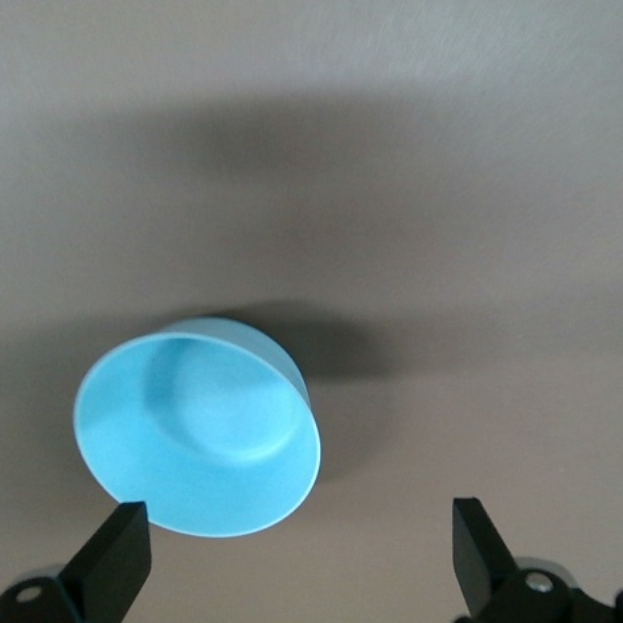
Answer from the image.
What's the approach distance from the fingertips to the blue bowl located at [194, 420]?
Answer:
13.2 centimeters
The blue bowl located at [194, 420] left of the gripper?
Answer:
yes
